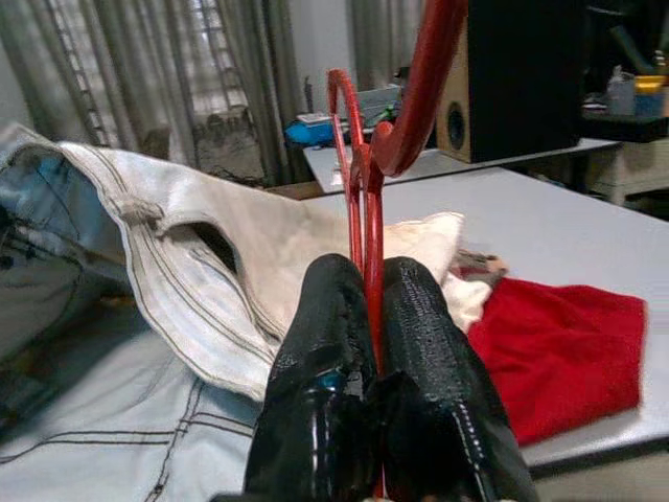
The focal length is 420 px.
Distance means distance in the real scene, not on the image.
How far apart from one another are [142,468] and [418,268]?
0.798 ft

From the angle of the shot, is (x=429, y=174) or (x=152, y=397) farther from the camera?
(x=429, y=174)

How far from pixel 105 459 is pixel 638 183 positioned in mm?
1176

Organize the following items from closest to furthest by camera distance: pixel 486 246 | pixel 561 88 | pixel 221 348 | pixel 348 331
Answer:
pixel 348 331 → pixel 221 348 → pixel 486 246 → pixel 561 88

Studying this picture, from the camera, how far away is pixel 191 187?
32.3 centimetres

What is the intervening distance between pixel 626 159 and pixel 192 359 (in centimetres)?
109.1

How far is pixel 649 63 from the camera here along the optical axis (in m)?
1.010

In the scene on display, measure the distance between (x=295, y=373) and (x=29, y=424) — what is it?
12.67 inches

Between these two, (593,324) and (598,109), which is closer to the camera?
(593,324)

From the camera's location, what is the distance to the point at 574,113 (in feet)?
3.047

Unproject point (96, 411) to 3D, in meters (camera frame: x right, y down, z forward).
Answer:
(-0.163, 0.111, 0.283)

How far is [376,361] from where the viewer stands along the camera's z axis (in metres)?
0.070

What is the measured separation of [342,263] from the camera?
8.2cm

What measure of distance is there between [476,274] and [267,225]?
0.200 m

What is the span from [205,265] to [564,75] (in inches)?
36.52

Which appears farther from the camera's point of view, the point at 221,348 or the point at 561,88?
the point at 561,88

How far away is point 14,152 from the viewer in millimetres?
253

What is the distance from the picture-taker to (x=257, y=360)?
0.259 m

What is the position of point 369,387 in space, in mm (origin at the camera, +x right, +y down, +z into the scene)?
(5, 20, 61)

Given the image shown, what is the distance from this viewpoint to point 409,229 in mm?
516

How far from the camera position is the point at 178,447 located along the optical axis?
0.251 metres

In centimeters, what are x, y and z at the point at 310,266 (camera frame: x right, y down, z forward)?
(-0.5, 0.4, 8.6)

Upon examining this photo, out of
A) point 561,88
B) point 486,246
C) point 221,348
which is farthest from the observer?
point 561,88
